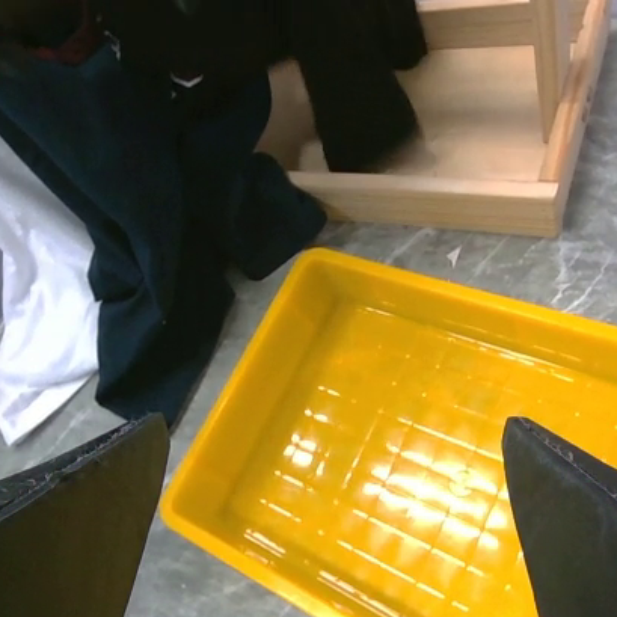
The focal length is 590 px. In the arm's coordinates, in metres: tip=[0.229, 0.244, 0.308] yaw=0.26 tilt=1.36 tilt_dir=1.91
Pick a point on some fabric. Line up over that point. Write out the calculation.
Fabric: at (349, 46)
Going straight down, the gripper lands at: (505, 574)
Gap right in the picture ≈ -0.061 m
Gap up in the picture ≈ 0.396 m
Picture right, in the arm's axes = (cos(yaw), sin(yaw)) = (cos(0.26), sin(0.26)) = (0.966, 0.257)
Picture up, in the arm's axes = (-sin(yaw), cos(yaw)) = (-0.257, 0.966)
Move = gap right × picture right + gap up × picture up = -0.061 × (0.966, 0.257) + 0.396 × (-0.257, 0.966) = (-0.161, 0.367) m
Goal = tip + move = (0.229, 0.244) + (-0.161, 0.367) = (0.068, 0.611) m
Distance to move = √((-0.161)² + 0.367²) = 0.401 m
Already lined up (within 0.02 m)? 0.401 ≥ 0.02, so no
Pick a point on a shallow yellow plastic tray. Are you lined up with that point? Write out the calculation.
Shallow yellow plastic tray: at (343, 478)
Going straight down, the gripper lands at: (505, 574)
Gap right in the picture ≈ -0.117 m
Gap up in the picture ≈ 0.075 m
Picture right, in the arm's axes = (cos(yaw), sin(yaw)) = (cos(0.26), sin(0.26)) = (0.966, 0.257)
Picture up, in the arm's axes = (-sin(yaw), cos(yaw)) = (-0.257, 0.966)
Move = gap right × picture right + gap up × picture up = -0.117 × (0.966, 0.257) + 0.075 × (-0.257, 0.966) = (-0.132, 0.042) m
Goal = tip + move = (0.229, 0.244) + (-0.132, 0.042) = (0.097, 0.286) m
Distance to move = √((-0.132)² + 0.042²) = 0.139 m
Lined up (within 0.02 m)? 0.139 ≥ 0.02, so no
